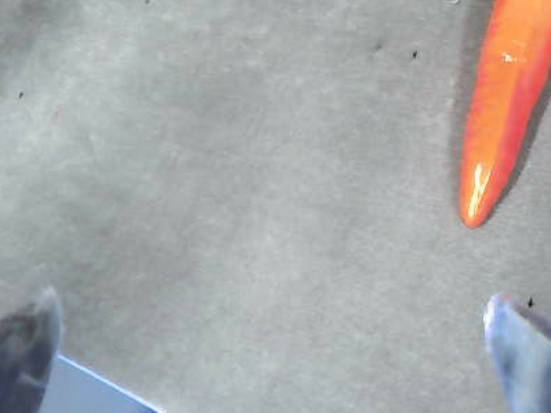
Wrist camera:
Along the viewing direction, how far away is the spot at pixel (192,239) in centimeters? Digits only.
38.6
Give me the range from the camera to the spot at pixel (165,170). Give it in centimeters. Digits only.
41.0
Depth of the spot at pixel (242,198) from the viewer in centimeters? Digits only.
38.5
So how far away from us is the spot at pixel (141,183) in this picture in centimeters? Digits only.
41.3
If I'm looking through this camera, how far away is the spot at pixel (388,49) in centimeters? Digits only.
39.1
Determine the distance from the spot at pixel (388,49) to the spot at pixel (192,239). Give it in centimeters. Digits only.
17.2
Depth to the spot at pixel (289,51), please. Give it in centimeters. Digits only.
41.3
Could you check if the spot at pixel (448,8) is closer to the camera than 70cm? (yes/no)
yes
